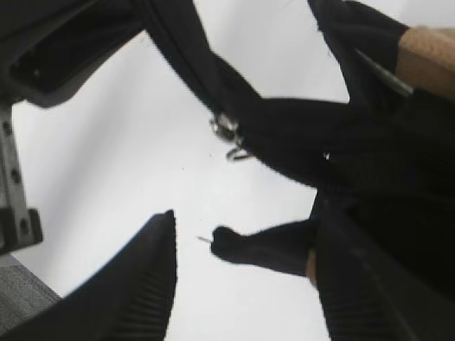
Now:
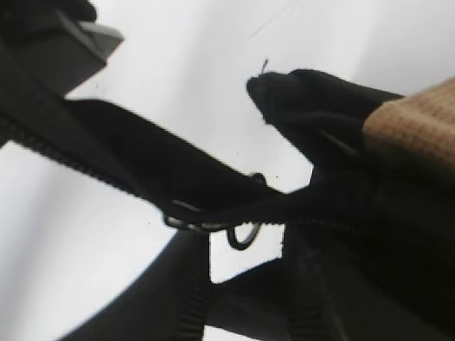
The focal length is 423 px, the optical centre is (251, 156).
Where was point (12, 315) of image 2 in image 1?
[53, 241]
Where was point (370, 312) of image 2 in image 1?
on the gripper
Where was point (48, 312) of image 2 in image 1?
[87, 240]
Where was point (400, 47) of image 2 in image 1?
[435, 12]
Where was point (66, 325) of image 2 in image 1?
[102, 252]
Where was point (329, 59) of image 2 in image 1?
hidden
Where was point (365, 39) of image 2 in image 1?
[402, 3]
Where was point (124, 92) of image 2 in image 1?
hidden
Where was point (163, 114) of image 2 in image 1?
hidden
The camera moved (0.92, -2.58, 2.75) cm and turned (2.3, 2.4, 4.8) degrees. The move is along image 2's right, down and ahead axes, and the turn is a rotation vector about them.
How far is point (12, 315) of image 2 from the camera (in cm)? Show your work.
Match in image 1: (53, 241)
Lens distortion: small
Without the rotation = (53, 241) rotated by (-2.3, -2.4, -4.8) degrees = (38, 278)
Parallax in y = 278 - 315 = -37 px
Pixels from centre = 278 - 156 = 122 px
Depth = (focal length × move down - pixels from centre × move ahead) / parallax = (423 × (-2.58) - 122 × 2.75) / (-37) = (-1091.34 - 335.5) / (-37) = -1426.84 / (-37) = 38.6 cm
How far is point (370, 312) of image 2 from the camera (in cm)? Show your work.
Match in image 1: it moves with the camera, so can't triangulate
Depth by eye ≈ 7.2 cm
